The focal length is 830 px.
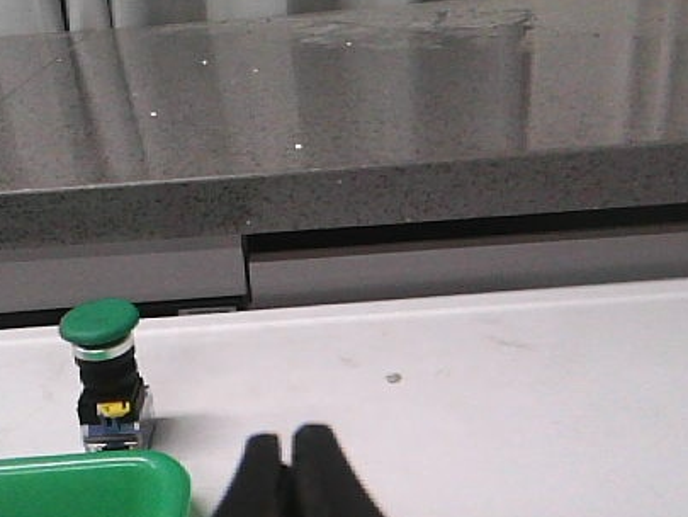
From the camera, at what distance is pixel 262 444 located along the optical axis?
107mm

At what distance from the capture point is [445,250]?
1.829 ft

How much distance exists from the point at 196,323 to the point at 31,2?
27.56 inches

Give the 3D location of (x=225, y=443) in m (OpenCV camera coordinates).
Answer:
(-0.062, 0.096, 0.432)

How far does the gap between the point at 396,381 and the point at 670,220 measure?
222 millimetres

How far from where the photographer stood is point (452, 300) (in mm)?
559

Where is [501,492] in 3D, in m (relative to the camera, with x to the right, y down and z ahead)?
(0.072, 0.107, 0.392)

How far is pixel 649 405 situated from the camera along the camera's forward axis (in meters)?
0.447

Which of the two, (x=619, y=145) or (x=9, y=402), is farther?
(x=619, y=145)

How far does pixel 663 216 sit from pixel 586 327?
3.90 inches

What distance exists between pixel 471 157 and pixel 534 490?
21.1 centimetres

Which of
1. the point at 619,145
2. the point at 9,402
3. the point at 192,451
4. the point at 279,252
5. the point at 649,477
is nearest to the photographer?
the point at 649,477

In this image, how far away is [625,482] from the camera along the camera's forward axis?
39.5 cm

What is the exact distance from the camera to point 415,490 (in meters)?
0.394

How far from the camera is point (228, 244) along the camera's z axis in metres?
0.540

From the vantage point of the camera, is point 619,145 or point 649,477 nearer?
point 649,477

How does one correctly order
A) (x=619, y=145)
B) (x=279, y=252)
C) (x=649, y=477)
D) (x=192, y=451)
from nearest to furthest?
(x=649, y=477), (x=192, y=451), (x=619, y=145), (x=279, y=252)

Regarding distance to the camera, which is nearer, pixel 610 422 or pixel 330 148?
pixel 610 422

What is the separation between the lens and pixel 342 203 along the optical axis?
52.2 centimetres

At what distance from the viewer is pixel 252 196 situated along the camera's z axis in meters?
0.516

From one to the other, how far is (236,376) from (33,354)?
0.139m

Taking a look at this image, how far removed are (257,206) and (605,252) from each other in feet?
0.760

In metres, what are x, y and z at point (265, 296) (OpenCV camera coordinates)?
(-0.053, 0.026, 0.566)
